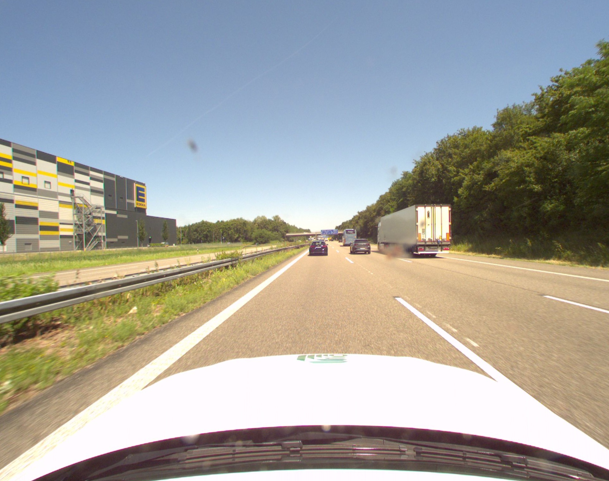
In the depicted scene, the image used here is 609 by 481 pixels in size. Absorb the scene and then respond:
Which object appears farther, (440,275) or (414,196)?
(414,196)

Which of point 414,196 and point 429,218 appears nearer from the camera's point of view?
point 429,218

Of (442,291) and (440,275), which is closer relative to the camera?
(442,291)

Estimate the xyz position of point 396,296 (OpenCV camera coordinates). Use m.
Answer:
(2.41, 1.45, 8.10)

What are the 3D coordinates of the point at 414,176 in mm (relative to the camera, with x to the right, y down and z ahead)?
(21265, -12296, 59154)

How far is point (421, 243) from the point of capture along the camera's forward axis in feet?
70.8

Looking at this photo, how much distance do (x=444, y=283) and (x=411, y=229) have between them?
47.1 feet

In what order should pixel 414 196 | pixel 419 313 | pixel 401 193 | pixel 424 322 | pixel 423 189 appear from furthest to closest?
pixel 401 193
pixel 414 196
pixel 423 189
pixel 419 313
pixel 424 322

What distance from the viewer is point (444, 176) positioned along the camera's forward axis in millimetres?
44781

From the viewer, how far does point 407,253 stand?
25.4m

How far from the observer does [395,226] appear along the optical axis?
95.1 ft

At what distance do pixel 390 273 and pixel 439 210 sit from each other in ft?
34.7

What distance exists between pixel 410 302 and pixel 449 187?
4128 centimetres

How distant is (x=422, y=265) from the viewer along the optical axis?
1681cm

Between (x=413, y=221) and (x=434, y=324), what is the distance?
62.2 feet

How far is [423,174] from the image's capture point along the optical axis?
159 feet

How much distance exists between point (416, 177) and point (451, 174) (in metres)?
16.9

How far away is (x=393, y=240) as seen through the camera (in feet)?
97.6

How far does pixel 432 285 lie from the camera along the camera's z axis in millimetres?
9694

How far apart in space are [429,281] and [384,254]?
18.9m

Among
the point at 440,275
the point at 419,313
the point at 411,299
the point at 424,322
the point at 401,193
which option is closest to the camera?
the point at 424,322

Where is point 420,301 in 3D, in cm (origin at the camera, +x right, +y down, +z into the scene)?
(278, 144, 737)

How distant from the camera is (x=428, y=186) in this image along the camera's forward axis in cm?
4579
